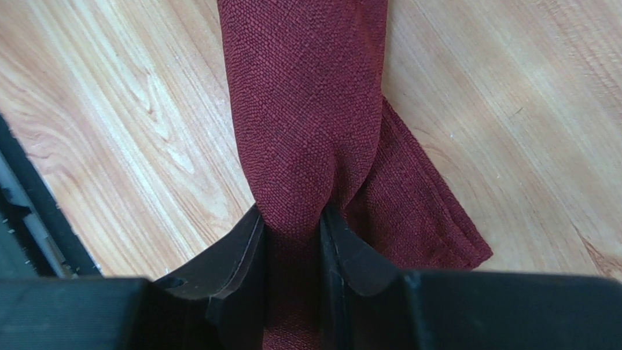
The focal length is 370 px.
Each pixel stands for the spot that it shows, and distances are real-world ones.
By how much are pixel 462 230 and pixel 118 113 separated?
0.163m

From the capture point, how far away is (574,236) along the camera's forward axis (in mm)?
137

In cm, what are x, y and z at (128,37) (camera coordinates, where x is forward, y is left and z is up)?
(16.8, 8.6, 6.4)

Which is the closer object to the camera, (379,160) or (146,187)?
(379,160)

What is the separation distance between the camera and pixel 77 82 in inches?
7.06

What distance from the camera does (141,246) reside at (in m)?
0.185

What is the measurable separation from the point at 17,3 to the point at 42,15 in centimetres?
1.8

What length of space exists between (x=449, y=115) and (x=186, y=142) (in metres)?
0.113

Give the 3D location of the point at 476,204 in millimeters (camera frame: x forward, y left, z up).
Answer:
(143, -62, -11)

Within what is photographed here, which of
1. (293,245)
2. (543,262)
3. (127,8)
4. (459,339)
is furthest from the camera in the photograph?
(127,8)

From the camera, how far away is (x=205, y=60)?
0.527 ft

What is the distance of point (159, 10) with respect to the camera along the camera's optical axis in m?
0.162

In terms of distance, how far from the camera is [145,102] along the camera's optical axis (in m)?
0.171

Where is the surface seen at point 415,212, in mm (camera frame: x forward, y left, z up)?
(141, -39, -14)

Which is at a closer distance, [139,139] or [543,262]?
[543,262]

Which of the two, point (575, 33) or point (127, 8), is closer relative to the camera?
point (575, 33)

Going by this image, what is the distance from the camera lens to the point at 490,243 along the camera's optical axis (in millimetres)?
144

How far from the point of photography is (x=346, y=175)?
0.123 meters

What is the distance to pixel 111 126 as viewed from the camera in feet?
0.585

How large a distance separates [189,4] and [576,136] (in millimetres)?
159

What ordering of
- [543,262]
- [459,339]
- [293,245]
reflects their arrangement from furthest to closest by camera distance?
[543,262]
[293,245]
[459,339]

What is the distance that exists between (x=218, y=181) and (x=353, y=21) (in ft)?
0.304

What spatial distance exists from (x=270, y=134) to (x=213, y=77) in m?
0.064
